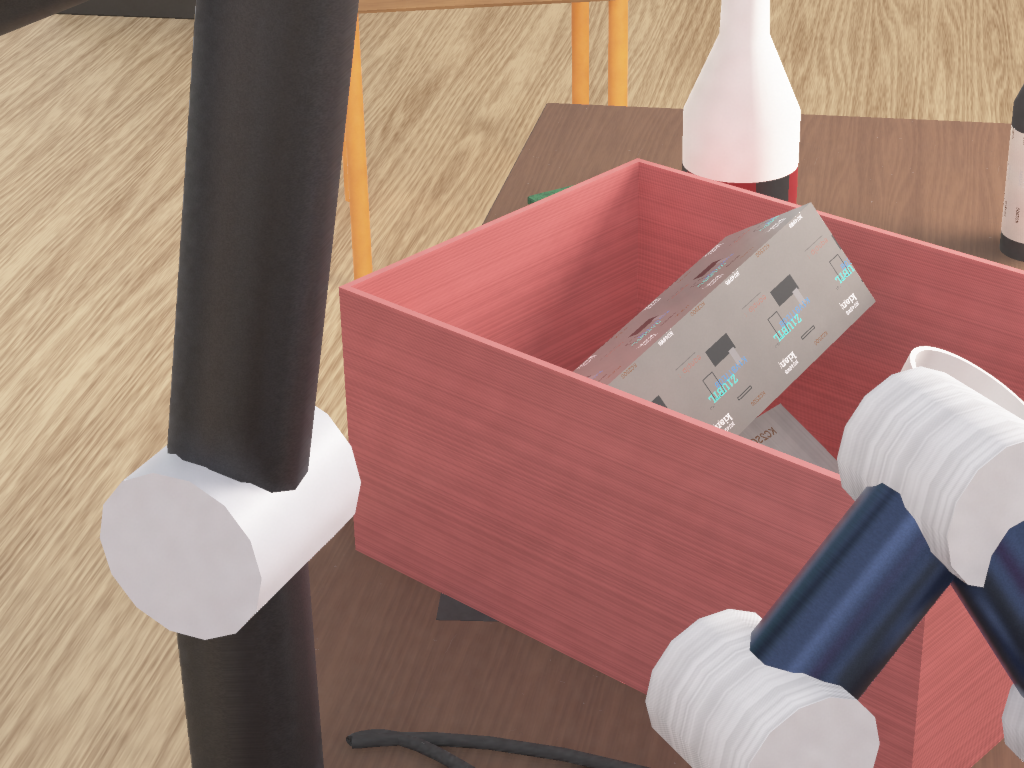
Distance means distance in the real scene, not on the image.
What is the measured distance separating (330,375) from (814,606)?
2070mm

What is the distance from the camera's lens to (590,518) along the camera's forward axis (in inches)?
40.78

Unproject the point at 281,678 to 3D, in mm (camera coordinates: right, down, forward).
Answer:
(-97, 124, 851)

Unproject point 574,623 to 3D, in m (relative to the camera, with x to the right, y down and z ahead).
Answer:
(0.033, 0.128, 1.074)

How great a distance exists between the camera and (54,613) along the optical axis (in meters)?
2.241

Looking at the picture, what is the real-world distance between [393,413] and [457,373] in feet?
0.216

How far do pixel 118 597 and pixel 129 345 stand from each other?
0.661 meters

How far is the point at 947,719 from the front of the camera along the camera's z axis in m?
0.957

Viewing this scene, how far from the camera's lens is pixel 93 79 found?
154.22 inches

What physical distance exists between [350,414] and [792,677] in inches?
19.01

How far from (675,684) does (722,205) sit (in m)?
0.557

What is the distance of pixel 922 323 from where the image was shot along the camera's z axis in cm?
116.8

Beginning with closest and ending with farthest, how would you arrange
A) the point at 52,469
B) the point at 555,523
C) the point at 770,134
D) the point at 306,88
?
the point at 306,88, the point at 555,523, the point at 770,134, the point at 52,469

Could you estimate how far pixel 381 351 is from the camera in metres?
1.106

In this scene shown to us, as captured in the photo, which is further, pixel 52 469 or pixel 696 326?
pixel 52 469

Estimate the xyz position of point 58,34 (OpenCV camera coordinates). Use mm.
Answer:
(-943, -727, 4186)

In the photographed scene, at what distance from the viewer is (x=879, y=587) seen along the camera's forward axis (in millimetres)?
711

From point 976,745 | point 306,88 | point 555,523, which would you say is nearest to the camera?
point 306,88

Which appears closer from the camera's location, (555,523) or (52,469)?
(555,523)

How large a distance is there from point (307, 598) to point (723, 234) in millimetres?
485

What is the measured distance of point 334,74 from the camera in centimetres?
72.2

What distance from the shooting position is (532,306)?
1238 millimetres
